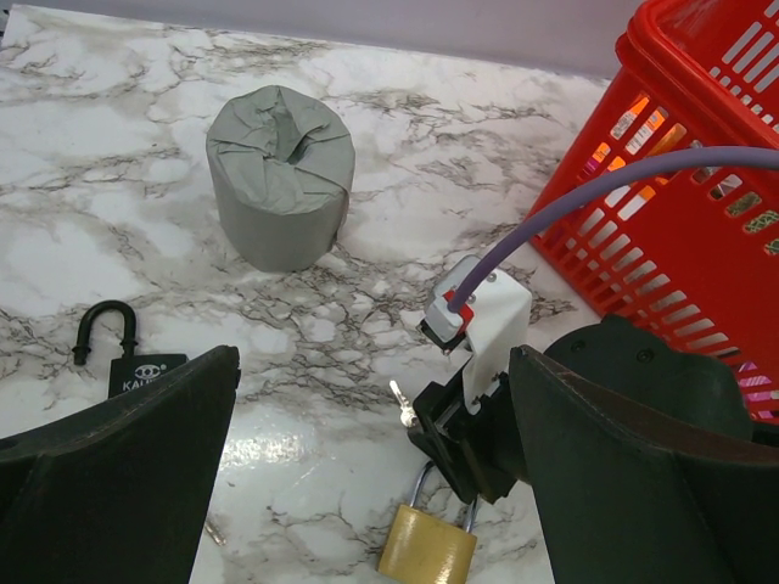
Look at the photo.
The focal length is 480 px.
To line up with the gripper, the grey roll must be moved to the right in this image.
Best lateral move for the gripper to line up with the brass padlock at pixel (429,550): right.
The side of the image the black padlock at pixel (134,370) must move toward to reach the grey roll is the right.
Looking at the image, the black padlock at pixel (134,370) is positioned relative to the brass padlock at pixel (429,550) in this vertical direction: up.
The answer for where the black padlock at pixel (134,370) is vertically in the image relative to the grey roll is down.
